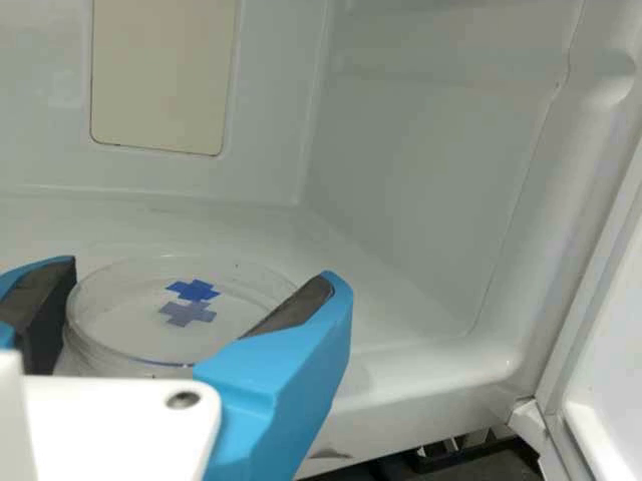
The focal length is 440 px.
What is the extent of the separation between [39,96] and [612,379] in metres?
0.373

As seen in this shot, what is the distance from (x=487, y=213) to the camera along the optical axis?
235mm

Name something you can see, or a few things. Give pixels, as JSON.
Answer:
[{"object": "clear round petri dish", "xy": [130, 319]}]

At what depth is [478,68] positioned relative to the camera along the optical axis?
239 millimetres

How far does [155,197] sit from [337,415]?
25.3cm

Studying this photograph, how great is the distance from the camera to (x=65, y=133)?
1.054 ft

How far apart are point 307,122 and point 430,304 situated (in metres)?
0.211

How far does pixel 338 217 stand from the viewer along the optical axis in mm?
360

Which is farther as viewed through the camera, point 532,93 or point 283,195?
point 283,195

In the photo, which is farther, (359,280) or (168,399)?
(359,280)

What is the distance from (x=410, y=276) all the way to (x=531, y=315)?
0.279 ft

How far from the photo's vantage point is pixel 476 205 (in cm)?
24.0

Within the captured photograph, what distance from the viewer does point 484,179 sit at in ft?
0.775

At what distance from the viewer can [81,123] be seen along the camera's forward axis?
0.323 m

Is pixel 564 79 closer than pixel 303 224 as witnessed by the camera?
Yes

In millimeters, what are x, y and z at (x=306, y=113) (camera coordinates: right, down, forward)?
(-17, -114, 393)

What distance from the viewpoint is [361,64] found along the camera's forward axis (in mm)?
331

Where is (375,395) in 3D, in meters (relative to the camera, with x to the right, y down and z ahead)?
(0.021, 0.066, 0.185)
